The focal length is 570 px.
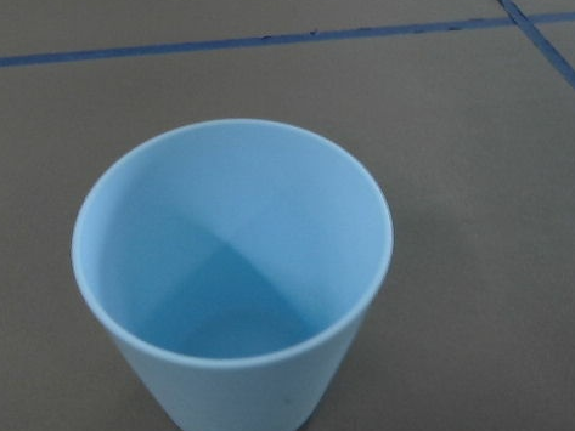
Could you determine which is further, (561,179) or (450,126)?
(450,126)

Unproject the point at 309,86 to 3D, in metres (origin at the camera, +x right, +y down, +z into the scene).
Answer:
(0.012, -0.071, 0.313)

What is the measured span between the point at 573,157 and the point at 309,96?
135mm

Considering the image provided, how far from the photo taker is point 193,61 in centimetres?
32.6

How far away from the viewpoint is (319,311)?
0.189 metres

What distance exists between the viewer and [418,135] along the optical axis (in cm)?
28.9

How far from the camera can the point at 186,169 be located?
16.2 cm

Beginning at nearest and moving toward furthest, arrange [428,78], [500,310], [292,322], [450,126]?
[292,322] → [500,310] → [450,126] → [428,78]

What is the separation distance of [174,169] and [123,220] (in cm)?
2.1

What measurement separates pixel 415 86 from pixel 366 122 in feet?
0.141

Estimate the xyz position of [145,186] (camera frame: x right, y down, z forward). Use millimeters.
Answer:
(-40, -8, 156)

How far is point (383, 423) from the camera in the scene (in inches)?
7.51

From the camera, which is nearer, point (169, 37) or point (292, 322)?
point (292, 322)

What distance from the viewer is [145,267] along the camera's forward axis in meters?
0.168

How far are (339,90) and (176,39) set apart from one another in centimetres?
10.7

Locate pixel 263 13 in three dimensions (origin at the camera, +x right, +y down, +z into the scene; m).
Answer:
(-0.016, -0.129, 0.363)

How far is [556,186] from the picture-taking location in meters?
0.269

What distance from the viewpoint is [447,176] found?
0.270 metres

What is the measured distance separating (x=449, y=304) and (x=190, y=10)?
0.827 feet

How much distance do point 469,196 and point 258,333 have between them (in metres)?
0.122

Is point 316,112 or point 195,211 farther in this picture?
point 316,112

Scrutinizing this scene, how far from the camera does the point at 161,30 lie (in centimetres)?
34.6

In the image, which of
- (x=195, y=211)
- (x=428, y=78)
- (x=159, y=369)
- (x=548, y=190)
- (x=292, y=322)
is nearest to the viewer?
(x=159, y=369)
